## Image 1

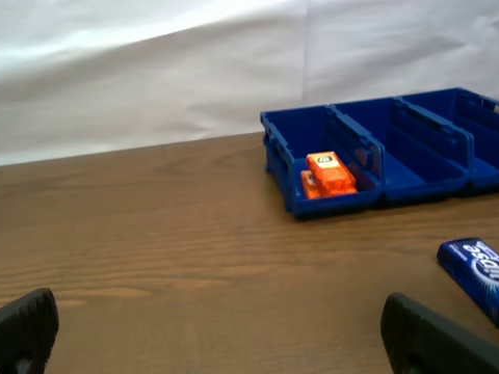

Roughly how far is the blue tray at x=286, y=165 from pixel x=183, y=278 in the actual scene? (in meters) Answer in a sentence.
A string stretched from the blue tray at x=286, y=165 to pixel x=183, y=278 would measure 0.170 meters.
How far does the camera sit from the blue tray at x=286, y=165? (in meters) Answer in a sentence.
Looking through the camera, the blue tray at x=286, y=165 is about 0.393 meters away.
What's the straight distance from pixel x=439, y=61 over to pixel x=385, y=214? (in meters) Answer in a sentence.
The real-world distance between pixel x=439, y=61 and pixel x=385, y=214 is approximately 0.375 meters.
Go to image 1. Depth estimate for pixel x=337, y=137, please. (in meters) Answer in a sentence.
Measured from the camera, pixel x=337, y=137 is 0.458 meters away.
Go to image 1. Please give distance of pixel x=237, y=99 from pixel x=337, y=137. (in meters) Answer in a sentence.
Pixel x=237, y=99 and pixel x=337, y=137 are 0.205 meters apart.
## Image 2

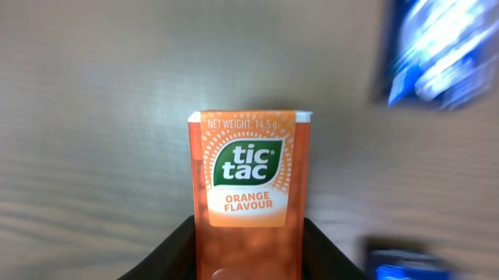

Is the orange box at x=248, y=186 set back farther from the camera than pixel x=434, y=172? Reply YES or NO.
NO
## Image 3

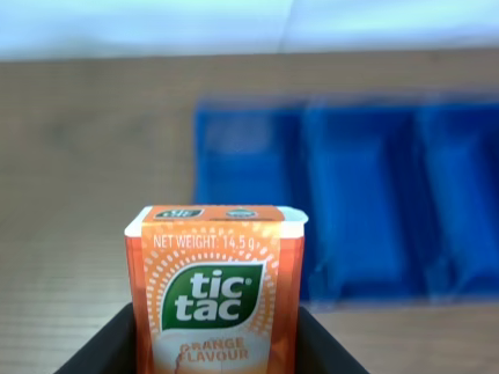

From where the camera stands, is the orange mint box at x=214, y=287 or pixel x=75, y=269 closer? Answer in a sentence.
Between the orange mint box at x=214, y=287 and pixel x=75, y=269, the one closer to the camera is the orange mint box at x=214, y=287.
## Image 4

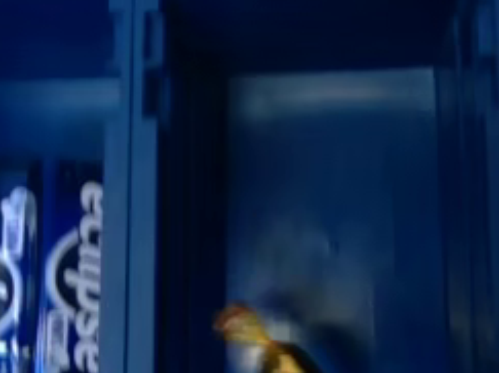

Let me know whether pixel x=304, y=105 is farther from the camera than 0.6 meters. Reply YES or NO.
NO
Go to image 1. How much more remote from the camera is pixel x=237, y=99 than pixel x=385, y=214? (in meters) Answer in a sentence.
Pixel x=237, y=99 sits deeper in the scene than pixel x=385, y=214, by 0.181 meters.
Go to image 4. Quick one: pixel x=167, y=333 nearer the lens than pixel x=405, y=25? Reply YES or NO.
YES
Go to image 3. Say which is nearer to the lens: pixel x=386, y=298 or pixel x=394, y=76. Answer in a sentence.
When pixel x=386, y=298 and pixel x=394, y=76 are compared by distance to the camera, the closer is pixel x=386, y=298.
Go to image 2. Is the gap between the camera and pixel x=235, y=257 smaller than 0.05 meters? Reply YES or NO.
NO
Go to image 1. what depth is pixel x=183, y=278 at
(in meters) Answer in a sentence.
The depth at pixel x=183, y=278 is 0.329 meters.
